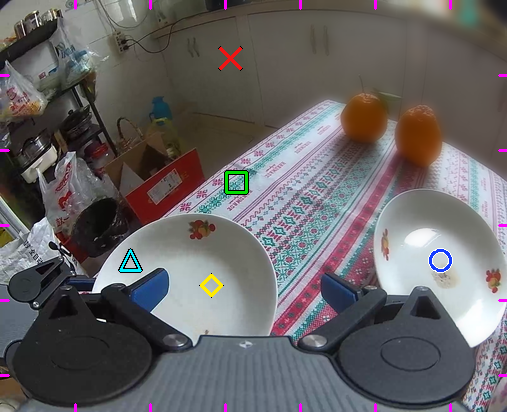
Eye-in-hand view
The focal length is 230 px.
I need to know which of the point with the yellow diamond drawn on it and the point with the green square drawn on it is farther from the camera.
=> the point with the green square drawn on it
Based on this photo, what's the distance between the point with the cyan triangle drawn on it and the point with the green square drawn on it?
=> 16.7 centimeters
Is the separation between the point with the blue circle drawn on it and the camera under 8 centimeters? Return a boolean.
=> false
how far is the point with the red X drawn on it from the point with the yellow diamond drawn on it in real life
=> 131.5 centimeters
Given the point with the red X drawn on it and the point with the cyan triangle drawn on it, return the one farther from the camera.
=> the point with the red X drawn on it
